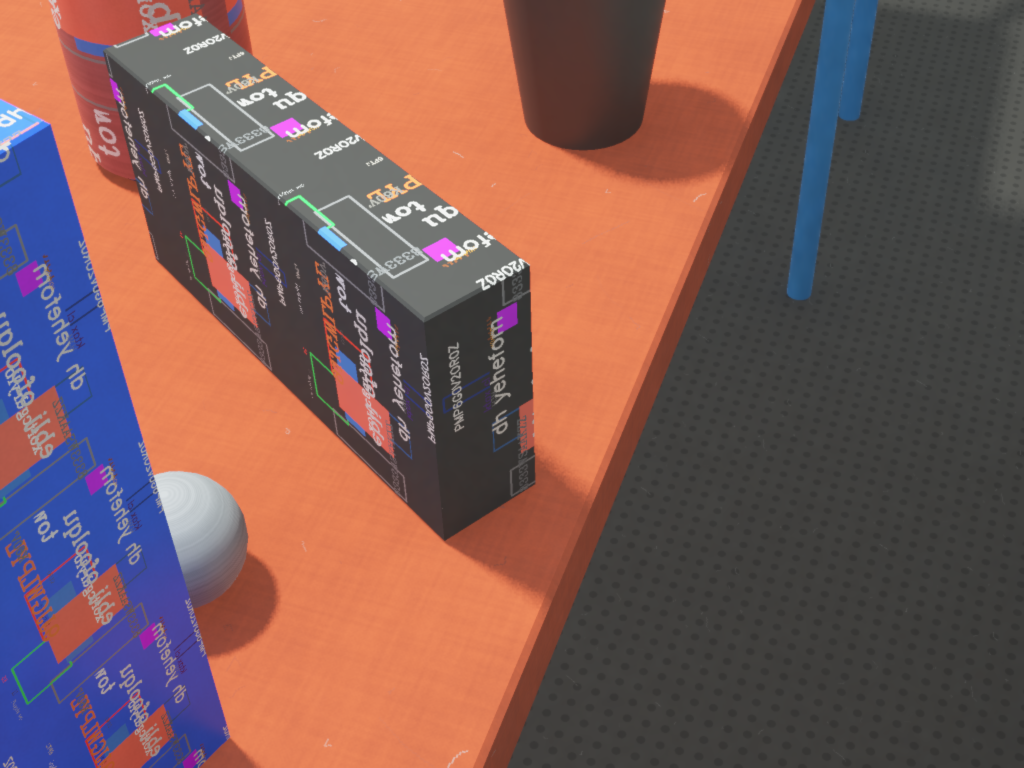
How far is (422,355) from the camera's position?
15.36 inches

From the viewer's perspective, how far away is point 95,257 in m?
0.545

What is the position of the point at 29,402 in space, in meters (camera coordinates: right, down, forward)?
(-0.093, 0.004, 0.282)

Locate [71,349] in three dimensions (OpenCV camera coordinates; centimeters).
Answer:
(-8.6, -0.7, 28.5)

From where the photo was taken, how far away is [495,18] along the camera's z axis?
662 mm

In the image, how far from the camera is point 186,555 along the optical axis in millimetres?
400

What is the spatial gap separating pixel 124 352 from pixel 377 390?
125 millimetres

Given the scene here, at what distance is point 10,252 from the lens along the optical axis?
0.861 ft

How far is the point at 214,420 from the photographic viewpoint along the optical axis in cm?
48.2

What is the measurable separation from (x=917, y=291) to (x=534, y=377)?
1.292 metres

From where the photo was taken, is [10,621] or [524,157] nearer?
[10,621]

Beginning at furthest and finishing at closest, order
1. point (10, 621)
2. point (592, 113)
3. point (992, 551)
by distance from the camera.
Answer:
point (992, 551) → point (592, 113) → point (10, 621)

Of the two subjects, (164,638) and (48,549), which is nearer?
(48,549)

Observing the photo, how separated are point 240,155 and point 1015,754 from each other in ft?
3.422

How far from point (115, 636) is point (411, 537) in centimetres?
12.5

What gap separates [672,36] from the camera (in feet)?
2.120

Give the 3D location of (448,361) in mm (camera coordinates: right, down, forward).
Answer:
(-17, -6, 395)

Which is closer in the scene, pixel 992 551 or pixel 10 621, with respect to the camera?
pixel 10 621

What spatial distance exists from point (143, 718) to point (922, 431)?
1.287m

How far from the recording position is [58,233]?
0.270 m

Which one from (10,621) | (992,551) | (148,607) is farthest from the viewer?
(992,551)

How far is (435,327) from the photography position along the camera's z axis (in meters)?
0.384

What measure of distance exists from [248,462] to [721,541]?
101.8cm
